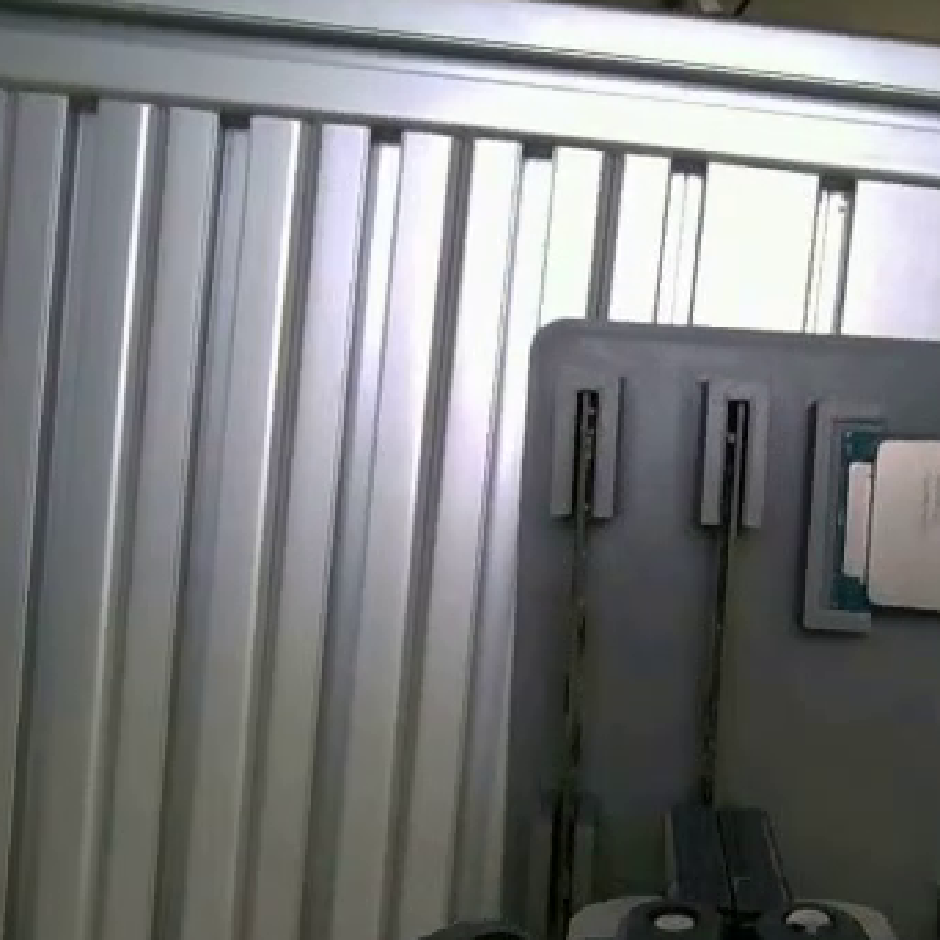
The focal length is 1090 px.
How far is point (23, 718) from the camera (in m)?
0.288
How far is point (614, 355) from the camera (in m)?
0.278
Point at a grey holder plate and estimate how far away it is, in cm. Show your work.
Position in the image: (919, 757)
Endpoints: (893, 917), (925, 344)
Size in the image = √((925 - 893)² + (917 - 344)²) = 574 px
True size ≈ 15.1 cm
Distance = focal length × true size / size in the image = 1090 × 15.1 / 574 = 28.7 cm
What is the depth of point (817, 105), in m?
0.288
